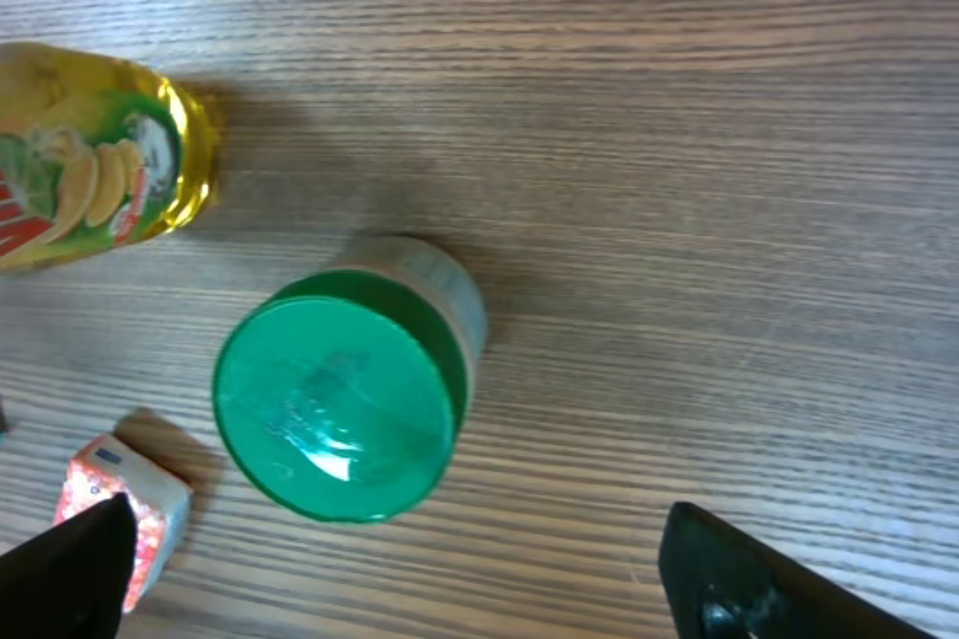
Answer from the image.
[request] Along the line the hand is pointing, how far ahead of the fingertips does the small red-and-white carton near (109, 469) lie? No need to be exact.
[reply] ~133 millimetres.
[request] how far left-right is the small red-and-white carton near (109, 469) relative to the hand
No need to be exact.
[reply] Left 130 millimetres.
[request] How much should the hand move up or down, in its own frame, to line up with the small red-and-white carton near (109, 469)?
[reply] Down 97 millimetres.
